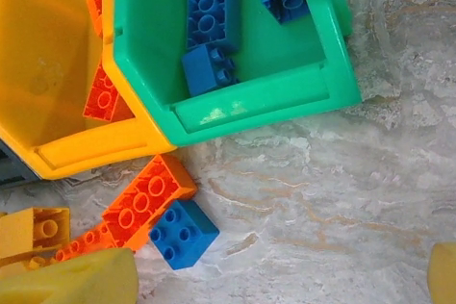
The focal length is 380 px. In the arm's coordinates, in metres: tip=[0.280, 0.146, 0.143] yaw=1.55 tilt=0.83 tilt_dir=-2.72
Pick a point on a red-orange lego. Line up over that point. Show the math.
Red-orange lego: pixel (164, 183)
Spot straight below the gripper: (382, 244)
Gap right in the picture ~ -0.135 m
Gap up in the picture ~ 0.041 m
Picture right, in the arm's axes = (cos(yaw), sin(yaw)) = (cos(1.55), sin(1.55)) = (0.021, 1.000)
Picture up, in the arm's axes = (-sin(yaw), cos(yaw)) = (-1.000, 0.021)
Move = gap right * picture right + gap up * picture up = -0.135 * (0.021, 1.000) + 0.041 * (-1.000, 0.021) = (-0.044, -0.134) m
New position = tip + move = (0.280, 0.146) + (-0.044, -0.134) = (0.236, 0.012) m
Length of the move = sqrt((-0.044)**2 + (-0.134)**2) = 0.141 m
Lined up before the move (within 0.02 m)? 0.141 >= 0.02, so no
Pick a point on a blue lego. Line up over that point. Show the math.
Blue lego: pixel (184, 232)
Spot straight below the gripper: (382, 244)
Gap right in the picture ~ -0.117 m
Gap up in the picture ~ 0.010 m
Picture right, in the arm's axes = (cos(yaw), sin(yaw)) = (cos(1.55), sin(1.55)) = (0.021, 1.000)
Picture up, in the arm's axes = (-sin(yaw), cos(yaw)) = (-1.000, 0.021)
Move = gap right * picture right + gap up * picture up = -0.117 * (0.021, 1.000) + 0.010 * (-1.000, 0.021) = (-0.012, -0.117) m
New position = tip + move = (0.280, 0.146) + (-0.012, -0.117) = (0.268, 0.029) m
Length of the move = sqrt((-0.012)**2 + (-0.117)**2) = 0.118 m
Lined up before the move (within 0.02 m)? 0.118 >= 0.02, so no
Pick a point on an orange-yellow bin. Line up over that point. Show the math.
Orange-yellow bin: pixel (44, 48)
Spot straight below the gripper: (382, 244)
Gap right in the picture ~ -0.237 m
Gap up in the picture ~ 0.151 m
Picture right, in the arm's axes = (cos(yaw), sin(yaw)) = (cos(1.55), sin(1.55)) = (0.021, 1.000)
Picture up, in the arm's axes = (-sin(yaw), cos(yaw)) = (-1.000, 0.021)
Move = gap right * picture right + gap up * picture up = -0.237 * (0.021, 1.000) + 0.151 * (-1.000, 0.021) = (-0.156, -0.234) m
New position = tip + move = (0.280, 0.146) + (-0.156, -0.234) = (0.124, -0.088) m
Length of the move = sqrt((-0.156)**2 + (-0.234)**2) = 0.281 m
Lined up before the move (within 0.02 m)? 0.281 >= 0.02, so no
